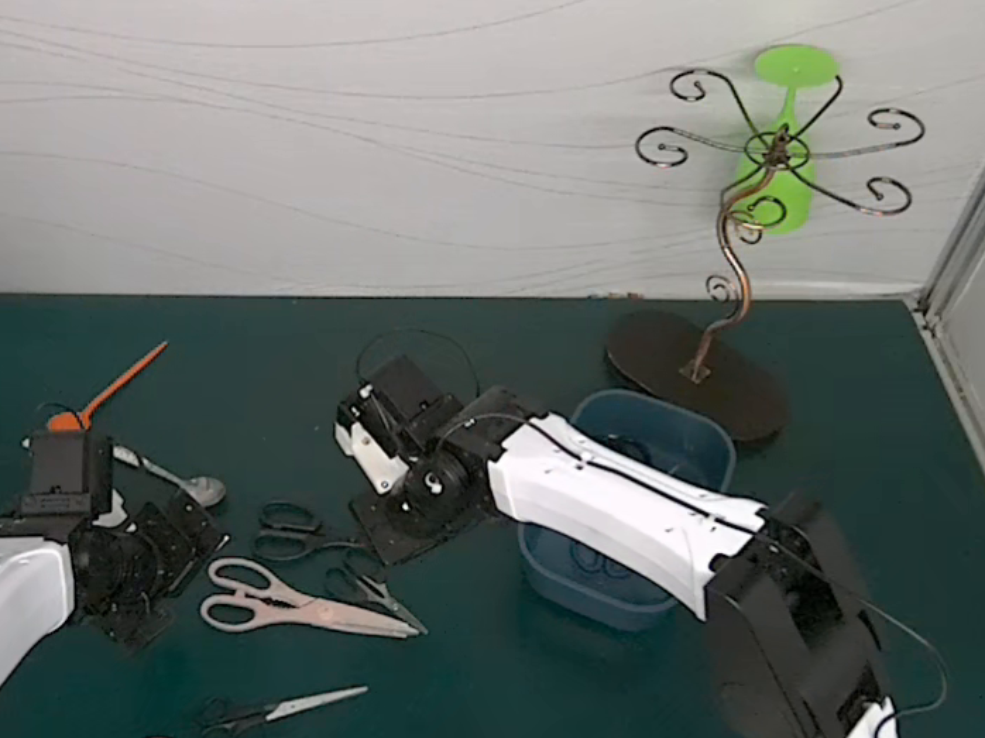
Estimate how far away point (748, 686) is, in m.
0.575
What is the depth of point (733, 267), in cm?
102.4
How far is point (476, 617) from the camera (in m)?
0.974
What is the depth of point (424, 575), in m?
1.011
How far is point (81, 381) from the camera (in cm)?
115.2
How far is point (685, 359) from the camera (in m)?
1.146
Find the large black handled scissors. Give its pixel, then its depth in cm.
(299, 534), 102.9 cm
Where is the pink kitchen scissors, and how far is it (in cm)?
(244, 596), 98.4 cm
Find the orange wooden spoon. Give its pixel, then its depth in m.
(129, 376), 1.162 m
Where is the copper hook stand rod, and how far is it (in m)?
(776, 157), 0.916 m
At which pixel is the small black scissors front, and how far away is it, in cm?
(223, 723), 90.5 cm
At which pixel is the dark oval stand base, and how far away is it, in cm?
(737, 391), 112.8 cm
